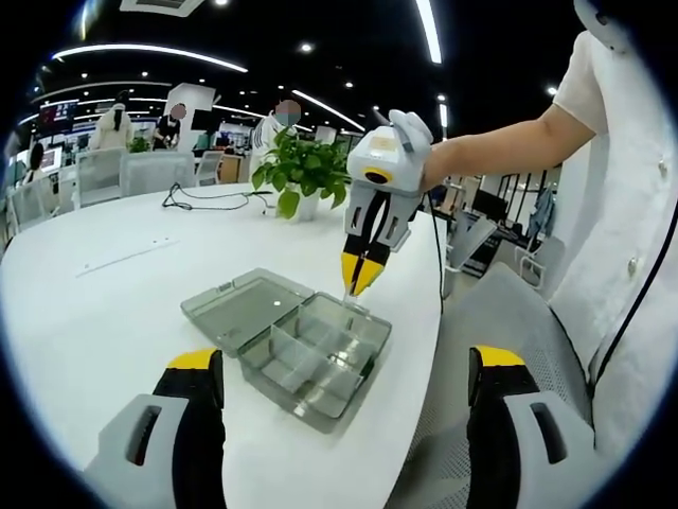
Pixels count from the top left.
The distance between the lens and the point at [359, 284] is 10 in.
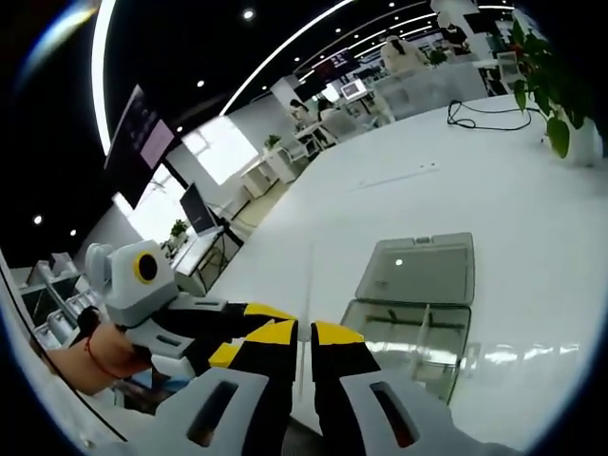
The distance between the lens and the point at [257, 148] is 212 in.
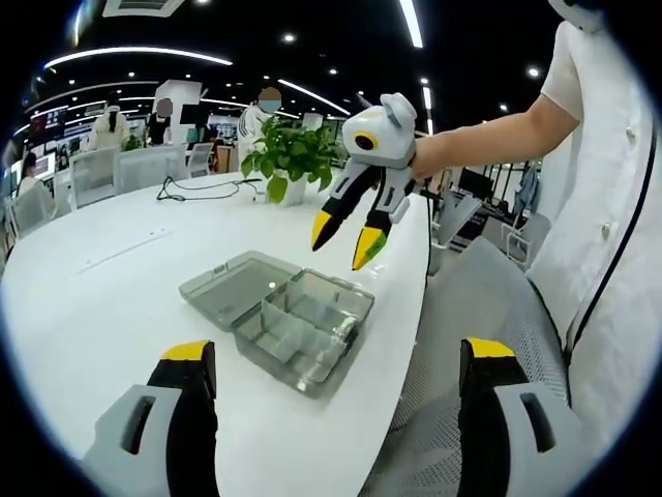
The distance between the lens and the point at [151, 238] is 15 in.
